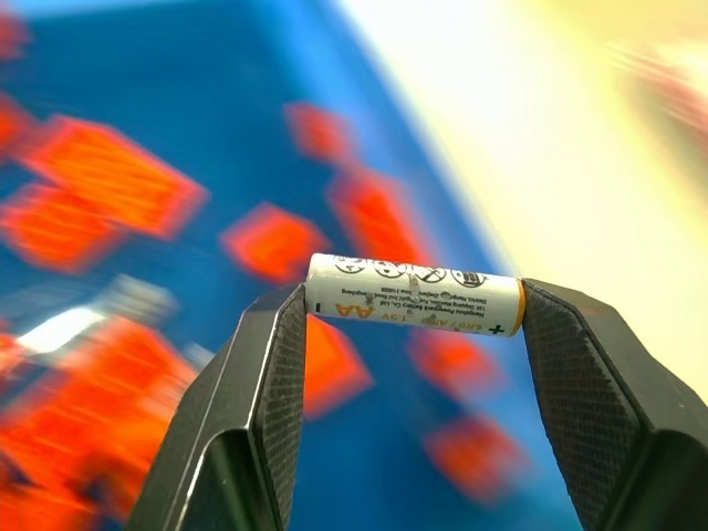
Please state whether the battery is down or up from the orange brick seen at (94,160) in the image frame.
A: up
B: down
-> B: down
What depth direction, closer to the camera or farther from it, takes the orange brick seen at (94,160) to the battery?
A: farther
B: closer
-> B: closer
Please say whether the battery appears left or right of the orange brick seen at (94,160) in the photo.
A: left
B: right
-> B: right
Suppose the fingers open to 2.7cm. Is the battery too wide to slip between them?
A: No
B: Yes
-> A: No
